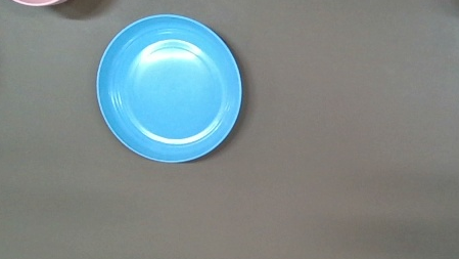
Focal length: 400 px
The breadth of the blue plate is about 19.8 centimetres.
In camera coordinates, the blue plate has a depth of 54.4 centimetres.
